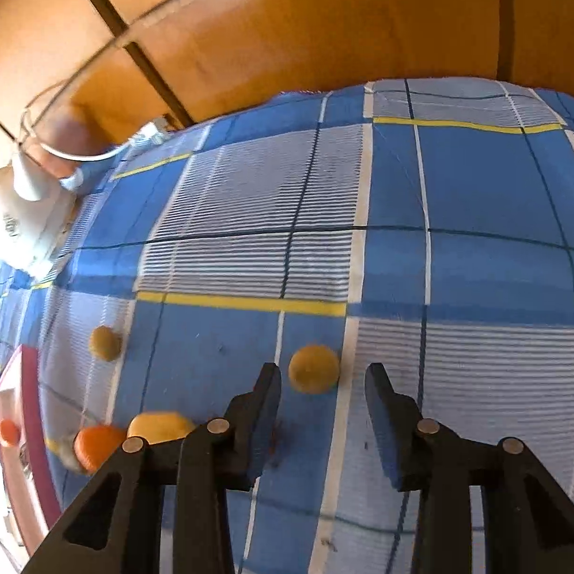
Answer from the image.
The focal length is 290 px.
teleop here, will the small yellow fruit located at (313, 367) fit between the pads at 6 cm open?

yes

So how far away from us is the small yellow fruit located at (313, 367) in this picture?

I'd say 12.9 cm.

Find the depth of the small tan round fruit located at (103, 341).

Its depth is about 17.1 cm.

